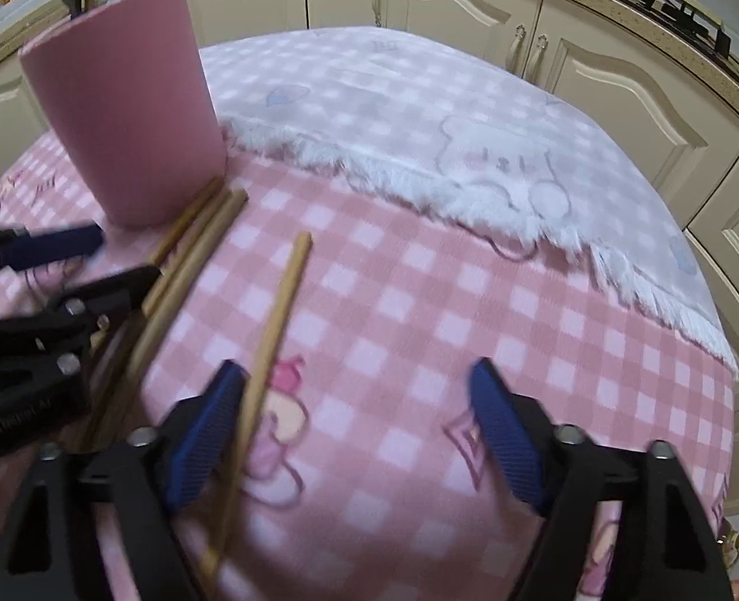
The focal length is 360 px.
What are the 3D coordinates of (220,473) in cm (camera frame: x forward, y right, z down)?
(10.5, -5.0, 6.1)

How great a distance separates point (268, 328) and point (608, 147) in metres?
0.256

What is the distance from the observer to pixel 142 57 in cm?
9.0

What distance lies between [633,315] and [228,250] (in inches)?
7.63

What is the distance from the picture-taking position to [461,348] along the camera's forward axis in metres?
0.131

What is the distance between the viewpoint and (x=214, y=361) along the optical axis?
12.5 cm

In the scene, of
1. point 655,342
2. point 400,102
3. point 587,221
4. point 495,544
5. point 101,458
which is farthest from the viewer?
point 400,102

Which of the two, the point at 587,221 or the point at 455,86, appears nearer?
the point at 587,221

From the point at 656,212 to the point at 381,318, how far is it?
0.197 m

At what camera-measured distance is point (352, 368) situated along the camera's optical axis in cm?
12.7

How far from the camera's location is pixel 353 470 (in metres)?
0.109

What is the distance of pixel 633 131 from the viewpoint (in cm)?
41.9

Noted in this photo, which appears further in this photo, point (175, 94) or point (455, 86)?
point (455, 86)

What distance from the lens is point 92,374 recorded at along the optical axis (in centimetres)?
11.3

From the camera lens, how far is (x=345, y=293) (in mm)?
141

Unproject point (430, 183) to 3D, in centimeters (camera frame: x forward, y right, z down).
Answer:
(16.6, 3.0, -5.7)

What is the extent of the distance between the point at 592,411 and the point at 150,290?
19.2cm

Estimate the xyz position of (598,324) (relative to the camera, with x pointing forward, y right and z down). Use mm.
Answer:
(136, 103, 13)

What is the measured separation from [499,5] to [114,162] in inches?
27.34

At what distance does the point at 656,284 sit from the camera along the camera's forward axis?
143 millimetres

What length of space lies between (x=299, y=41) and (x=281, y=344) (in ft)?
0.933

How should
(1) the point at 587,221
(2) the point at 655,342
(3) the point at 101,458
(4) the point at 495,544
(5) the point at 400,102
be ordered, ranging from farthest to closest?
(5) the point at 400,102, (1) the point at 587,221, (2) the point at 655,342, (4) the point at 495,544, (3) the point at 101,458
